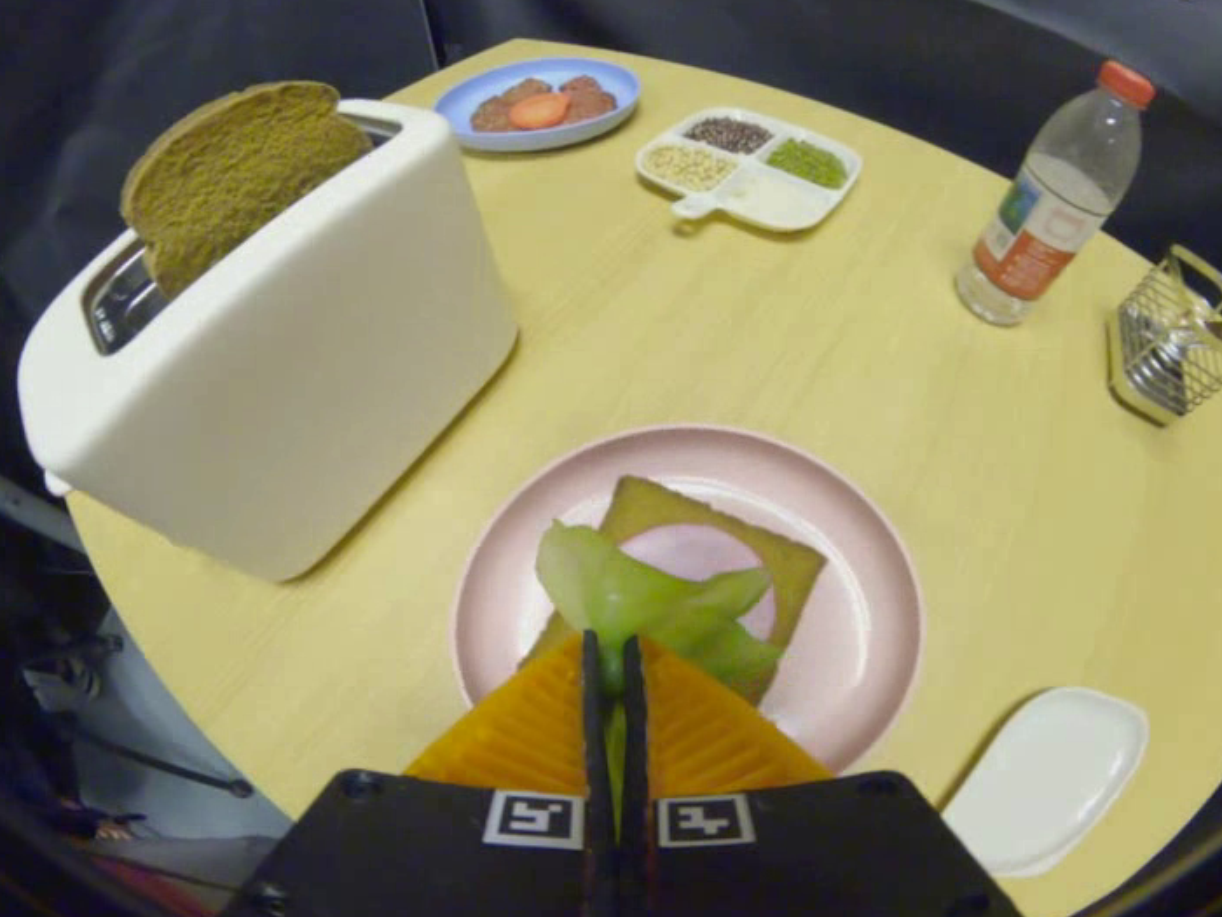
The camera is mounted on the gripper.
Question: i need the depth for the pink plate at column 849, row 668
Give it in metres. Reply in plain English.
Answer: Its depth is about 0.214 m.

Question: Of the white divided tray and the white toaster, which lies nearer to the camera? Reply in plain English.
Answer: The white toaster, it seems.

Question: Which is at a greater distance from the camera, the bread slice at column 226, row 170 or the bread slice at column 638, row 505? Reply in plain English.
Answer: My answer is the bread slice at column 638, row 505.

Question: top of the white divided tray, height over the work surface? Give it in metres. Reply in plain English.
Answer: Its top is 0.022 m up.

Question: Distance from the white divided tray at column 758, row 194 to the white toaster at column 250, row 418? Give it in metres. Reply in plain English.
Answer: I get 0.361 m.

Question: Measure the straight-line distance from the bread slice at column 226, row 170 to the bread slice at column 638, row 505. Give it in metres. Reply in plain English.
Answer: 0.237 m or so.

